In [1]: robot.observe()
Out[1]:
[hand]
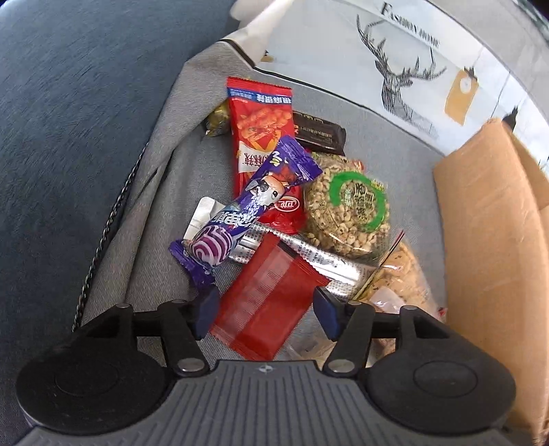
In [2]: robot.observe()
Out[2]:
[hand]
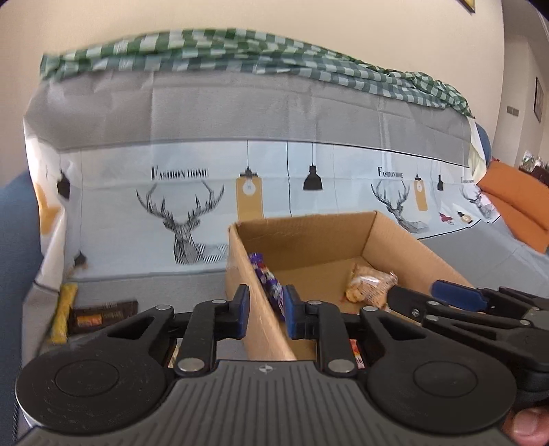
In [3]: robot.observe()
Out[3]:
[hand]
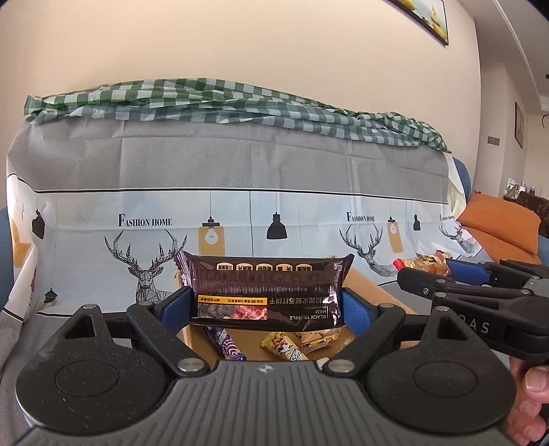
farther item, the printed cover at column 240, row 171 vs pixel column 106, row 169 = The printed cover at column 240, row 171.
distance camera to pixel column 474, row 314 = 9 cm.
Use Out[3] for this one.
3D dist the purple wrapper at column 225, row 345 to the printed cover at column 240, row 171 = 42 cm.
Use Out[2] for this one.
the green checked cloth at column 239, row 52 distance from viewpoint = 47 cm.
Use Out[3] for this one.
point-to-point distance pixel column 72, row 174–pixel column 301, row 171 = 58 cm.
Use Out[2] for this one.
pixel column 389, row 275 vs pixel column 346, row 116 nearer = Pixel column 389, row 275.
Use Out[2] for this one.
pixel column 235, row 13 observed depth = 54 cm.
